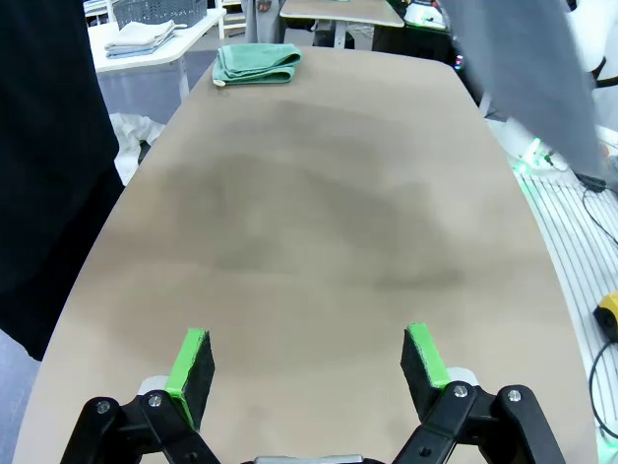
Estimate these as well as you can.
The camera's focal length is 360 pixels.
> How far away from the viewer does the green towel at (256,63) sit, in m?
0.700 m
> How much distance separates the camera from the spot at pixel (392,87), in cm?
69.9 cm
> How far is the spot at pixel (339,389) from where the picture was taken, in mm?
299 mm
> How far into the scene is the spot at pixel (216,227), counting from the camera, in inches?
16.6 in
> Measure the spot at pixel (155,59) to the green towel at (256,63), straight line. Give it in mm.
344 mm
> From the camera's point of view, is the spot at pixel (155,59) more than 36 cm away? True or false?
true
